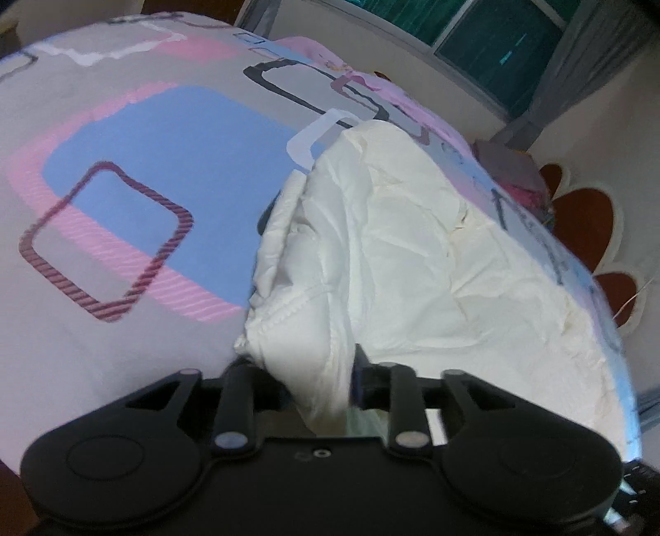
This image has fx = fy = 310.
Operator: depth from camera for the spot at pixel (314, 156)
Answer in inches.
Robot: 13.2 inches
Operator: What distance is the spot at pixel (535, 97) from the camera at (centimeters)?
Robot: 139.9 centimeters
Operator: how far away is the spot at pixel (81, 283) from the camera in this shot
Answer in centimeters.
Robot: 13.9 centimeters
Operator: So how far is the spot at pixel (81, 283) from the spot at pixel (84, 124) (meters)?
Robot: 0.175 meters
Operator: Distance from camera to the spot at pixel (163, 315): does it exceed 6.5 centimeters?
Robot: yes
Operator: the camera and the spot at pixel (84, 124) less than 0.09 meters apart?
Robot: no
